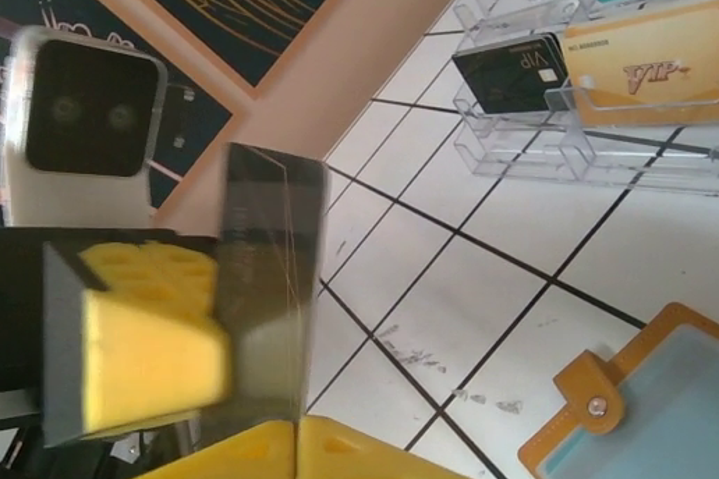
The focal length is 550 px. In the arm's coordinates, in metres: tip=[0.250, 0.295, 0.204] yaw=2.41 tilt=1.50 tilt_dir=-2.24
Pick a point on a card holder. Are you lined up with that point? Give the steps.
Card holder: pixel (629, 460)
Going straight down, the gripper lands: below the picture
Offset right in the picture ~ 0.015 m
Offset up in the picture ~ 0.082 m
Picture right, in the arm's axes = (cos(yaw), sin(yaw)) = (cos(2.41), sin(2.41)) = (-0.744, 0.668)
Picture up, in the arm's axes = (-sin(yaw), cos(yaw)) = (-0.668, -0.744)
Move = offset right * picture right + offset up * picture up = 0.015 * (-0.744, 0.668) + 0.082 * (-0.668, -0.744) = (-0.066, -0.051) m
Target = tip + move = (0.250, 0.295) + (-0.066, -0.051) = (0.184, 0.244) m
Distance to move = sqrt((-0.066)**2 + (-0.051)**2) = 0.083 m
Lined up (within 0.02 m)? 0.083 >= 0.02, so no
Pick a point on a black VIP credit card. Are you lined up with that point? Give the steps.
Black VIP credit card: pixel (509, 74)
Going straight down, the gripper lands: below the picture
Offset right in the picture ~ 0.091 m
Offset up in the picture ~ 0.307 m
Picture right, in the arm's axes = (cos(yaw), sin(yaw)) = (cos(2.41), sin(2.41)) = (-0.744, 0.668)
Picture up, in the arm's axes = (-sin(yaw), cos(yaw)) = (-0.668, -0.744)
Move = offset right * picture right + offset up * picture up = 0.091 * (-0.744, 0.668) + 0.307 * (-0.668, -0.744) = (-0.273, -0.168) m
Target = tip + move = (0.250, 0.295) + (-0.273, -0.168) = (-0.023, 0.127) m
Distance to move = sqrt((-0.273)**2 + (-0.168)**2) = 0.321 m
Lined up (within 0.02 m)? 0.321 >= 0.02, so no
